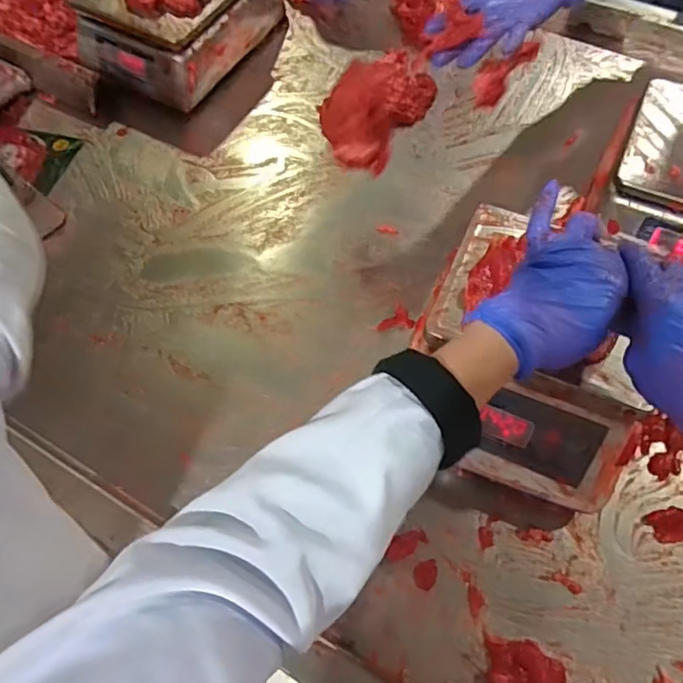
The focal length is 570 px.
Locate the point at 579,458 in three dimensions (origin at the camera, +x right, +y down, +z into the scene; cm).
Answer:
(22.2, 10.9, 52.5)

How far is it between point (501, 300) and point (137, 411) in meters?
0.450

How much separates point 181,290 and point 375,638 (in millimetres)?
467

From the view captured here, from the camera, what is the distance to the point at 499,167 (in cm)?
79.7

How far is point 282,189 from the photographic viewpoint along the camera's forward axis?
815mm

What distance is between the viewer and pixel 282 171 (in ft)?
2.731

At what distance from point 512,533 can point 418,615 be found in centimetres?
12.3

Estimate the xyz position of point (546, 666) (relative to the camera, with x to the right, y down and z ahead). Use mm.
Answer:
(181, 286, 500)

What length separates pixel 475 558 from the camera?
0.565 metres

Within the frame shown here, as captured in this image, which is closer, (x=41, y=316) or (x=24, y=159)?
(x=41, y=316)

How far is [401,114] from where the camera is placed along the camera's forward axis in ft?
2.774

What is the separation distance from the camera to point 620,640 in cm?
52.7

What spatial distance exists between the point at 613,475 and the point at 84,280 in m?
0.656

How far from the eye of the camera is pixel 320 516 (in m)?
0.306

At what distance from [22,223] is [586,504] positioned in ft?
1.788

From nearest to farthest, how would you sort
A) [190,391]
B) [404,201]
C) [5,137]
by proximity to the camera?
[190,391] < [404,201] < [5,137]

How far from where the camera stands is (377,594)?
0.549m

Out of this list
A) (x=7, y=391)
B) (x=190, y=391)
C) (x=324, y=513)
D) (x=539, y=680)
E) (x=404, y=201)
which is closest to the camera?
(x=324, y=513)

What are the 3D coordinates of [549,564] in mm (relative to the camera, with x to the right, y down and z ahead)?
(205, 220, 558)

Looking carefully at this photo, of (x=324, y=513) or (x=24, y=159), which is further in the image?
(x=24, y=159)

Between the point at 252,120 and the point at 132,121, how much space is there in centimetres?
18.2

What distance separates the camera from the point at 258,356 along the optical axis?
0.683 metres

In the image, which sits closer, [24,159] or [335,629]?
[335,629]
